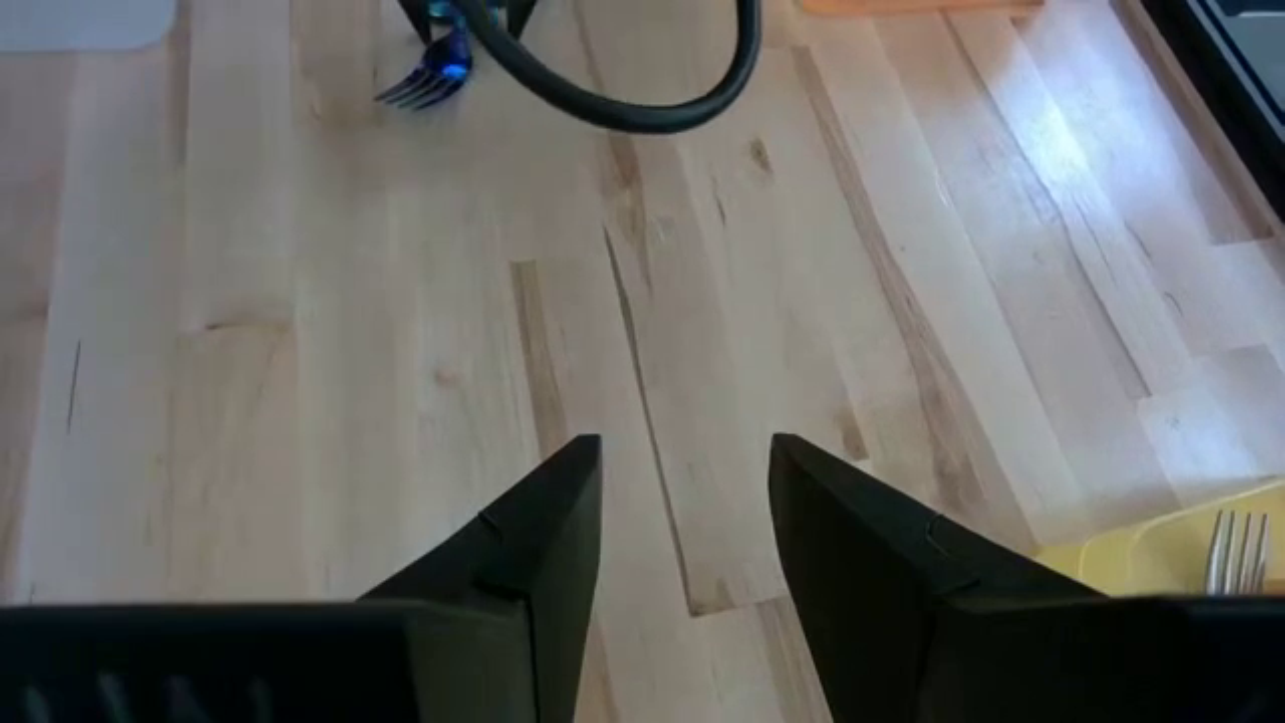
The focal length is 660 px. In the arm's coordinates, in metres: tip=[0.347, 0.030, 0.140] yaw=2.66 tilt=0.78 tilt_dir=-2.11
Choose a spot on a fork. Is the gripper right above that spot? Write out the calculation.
Fork: at (1233, 571)
Spot straight below the gripper: (645, 570)
Offset right in the image ≈ 0.241 m
Offset up in the image ≈ 0.003 m
Image right, in the arm's axes = (cos(yaw), sin(yaw)) = (cos(2.66), sin(2.66)) = (-0.886, 0.463)
Image up, in the arm's axes = (-sin(yaw), cos(yaw)) = (-0.463, -0.886)
Move = offset right * image right + offset up * image up = 0.241 * (-0.886, 0.463) + 0.003 * (-0.463, -0.886) = (-0.215, 0.109) m
Goal = tip + move = (0.347, 0.030) + (-0.215, 0.109) = (0.132, 0.139) m
Distance to move = sqrt((-0.215)^2 + 0.109^2) = 0.241 m
Lined up (within 0.02 m)? 0.241 >= 0.02, so no
